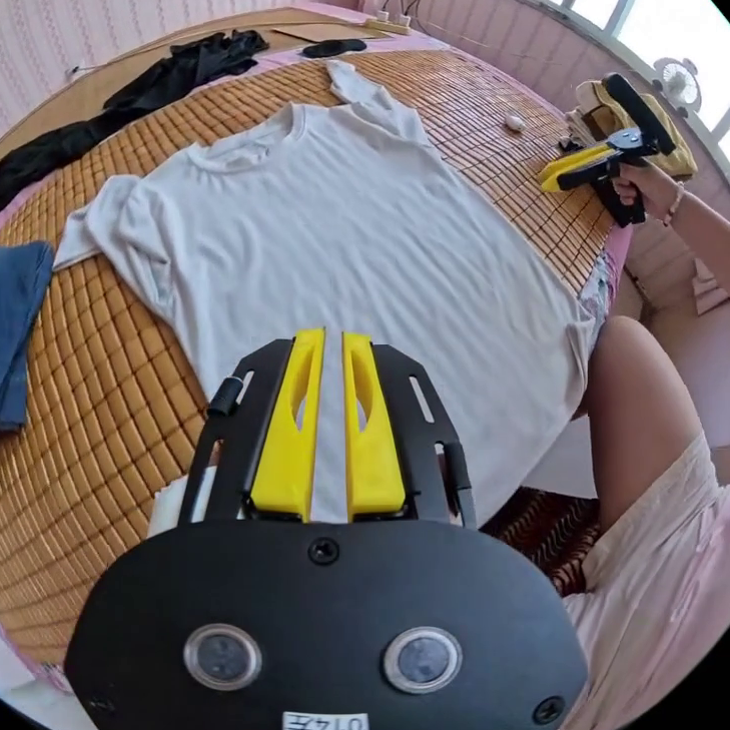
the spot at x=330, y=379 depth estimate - 33 cm.
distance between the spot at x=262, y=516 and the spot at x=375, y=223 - 43 cm.
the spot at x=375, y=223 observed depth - 40 cm.
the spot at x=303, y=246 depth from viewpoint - 38 cm.
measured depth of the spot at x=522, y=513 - 56 cm.
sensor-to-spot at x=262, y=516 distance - 6 cm.
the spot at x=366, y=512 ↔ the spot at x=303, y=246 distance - 38 cm.
